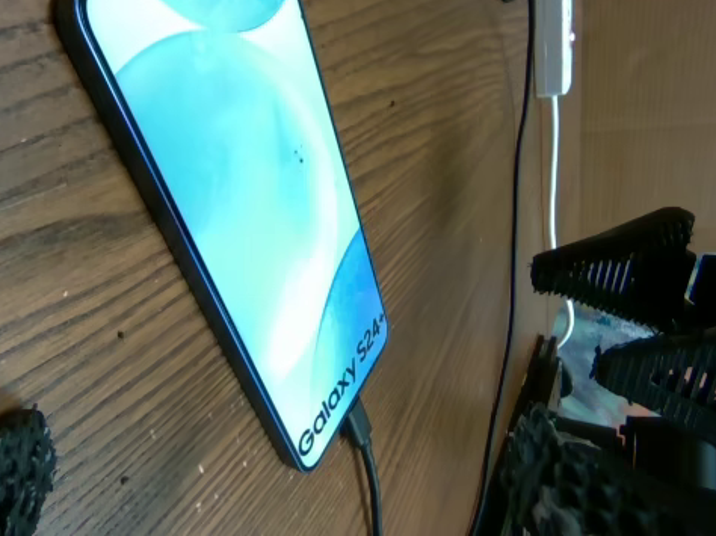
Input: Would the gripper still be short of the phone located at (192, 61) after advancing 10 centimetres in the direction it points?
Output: No
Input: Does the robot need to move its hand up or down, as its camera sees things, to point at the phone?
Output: The answer is up.
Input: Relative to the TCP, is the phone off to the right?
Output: No
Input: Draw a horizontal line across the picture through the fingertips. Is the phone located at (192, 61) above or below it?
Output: The phone located at (192, 61) appears above the fingertips in the picture.
